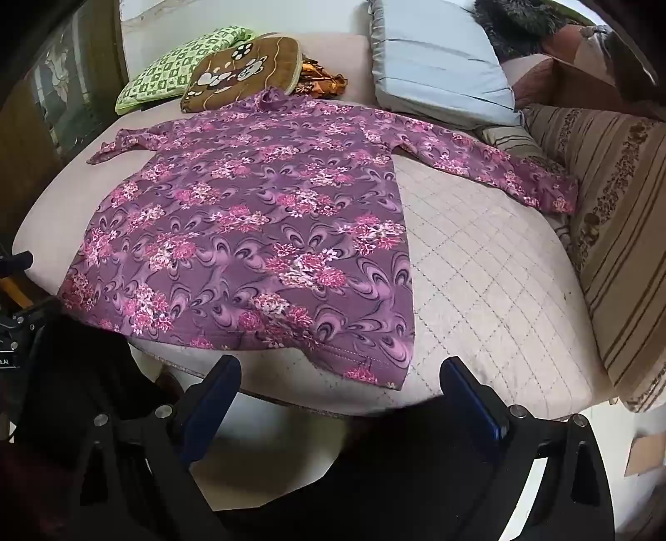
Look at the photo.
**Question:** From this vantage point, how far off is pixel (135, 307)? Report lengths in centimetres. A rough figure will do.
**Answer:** ~19 cm

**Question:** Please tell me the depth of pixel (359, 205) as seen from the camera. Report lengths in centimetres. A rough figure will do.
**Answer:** ~29 cm

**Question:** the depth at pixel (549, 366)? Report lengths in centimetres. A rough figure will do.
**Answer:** ~19 cm

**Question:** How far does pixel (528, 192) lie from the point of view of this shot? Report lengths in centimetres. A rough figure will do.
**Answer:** ~36 cm

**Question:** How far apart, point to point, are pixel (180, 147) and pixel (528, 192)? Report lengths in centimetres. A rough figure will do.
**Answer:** ~65 cm

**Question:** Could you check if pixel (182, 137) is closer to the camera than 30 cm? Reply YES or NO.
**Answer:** NO

